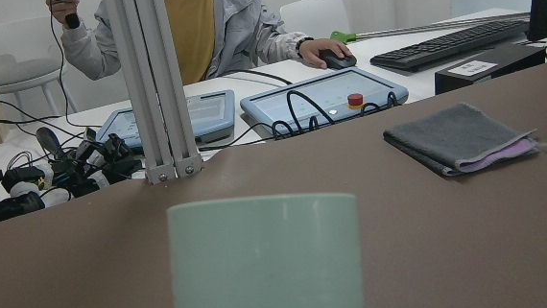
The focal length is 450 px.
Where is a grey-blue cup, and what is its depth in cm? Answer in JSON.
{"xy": [271, 260], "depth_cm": 11.9}
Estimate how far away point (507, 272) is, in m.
0.34
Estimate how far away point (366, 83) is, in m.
0.96
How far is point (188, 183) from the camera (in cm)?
53.3
